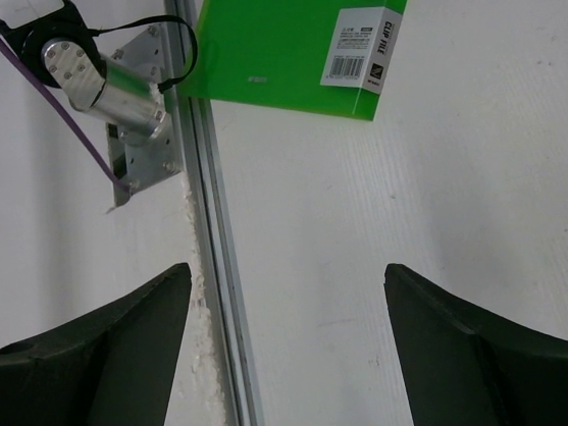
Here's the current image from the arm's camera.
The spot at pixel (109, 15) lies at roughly 53.9cm from the camera.
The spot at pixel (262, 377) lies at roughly 35.9cm from the camera.
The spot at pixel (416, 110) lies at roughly 31.6cm from the camera.
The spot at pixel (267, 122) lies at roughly 39.1cm from the camera.
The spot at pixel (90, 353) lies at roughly 7.6cm from the camera.
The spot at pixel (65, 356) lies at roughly 6.9cm from the camera.
